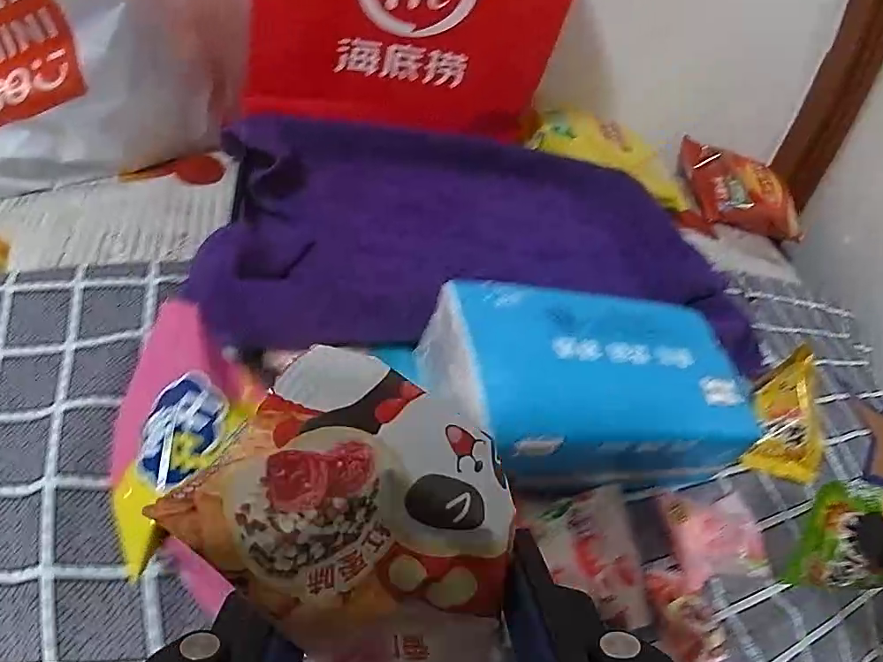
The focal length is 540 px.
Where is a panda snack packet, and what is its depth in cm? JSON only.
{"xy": [361, 514], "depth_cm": 7.6}
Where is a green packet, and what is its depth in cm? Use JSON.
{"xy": [826, 558], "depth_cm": 18.3}
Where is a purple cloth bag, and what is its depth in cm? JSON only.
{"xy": [351, 227], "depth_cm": 33.6}
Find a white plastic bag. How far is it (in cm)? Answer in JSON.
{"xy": [36, 56], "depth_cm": 23.0}
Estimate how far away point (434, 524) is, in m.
0.083
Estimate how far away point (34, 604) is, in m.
0.160
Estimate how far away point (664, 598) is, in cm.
21.2
